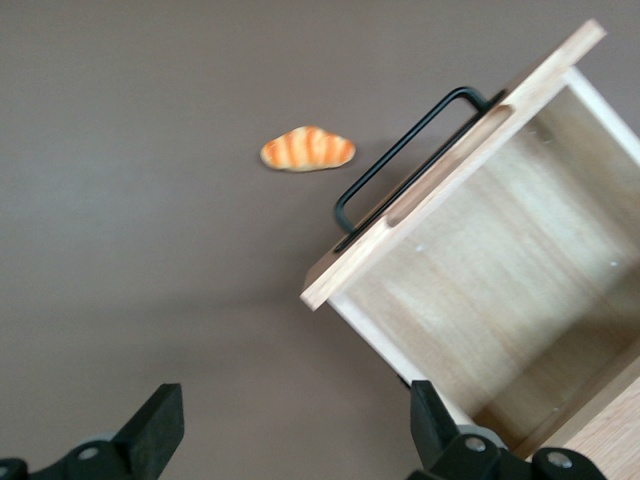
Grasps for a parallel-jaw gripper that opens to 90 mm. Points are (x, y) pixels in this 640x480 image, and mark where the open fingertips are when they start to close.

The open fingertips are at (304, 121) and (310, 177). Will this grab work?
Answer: Yes

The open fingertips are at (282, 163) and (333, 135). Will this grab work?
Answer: No

